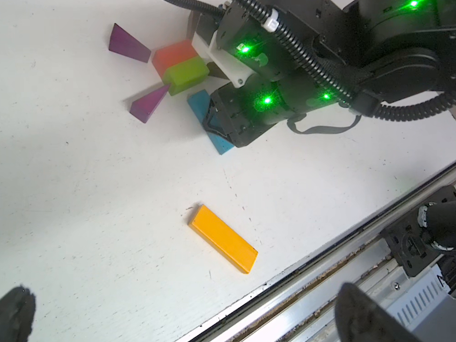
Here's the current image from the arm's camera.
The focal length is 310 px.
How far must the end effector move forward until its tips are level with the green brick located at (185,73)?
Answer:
35.7 centimetres from the fingertips.
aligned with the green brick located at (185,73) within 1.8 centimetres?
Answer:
no
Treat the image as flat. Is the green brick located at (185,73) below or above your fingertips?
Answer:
In the image, the green brick located at (185,73) is above the fingertips.
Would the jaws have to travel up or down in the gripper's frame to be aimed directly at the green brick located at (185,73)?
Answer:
Move the gripper down.
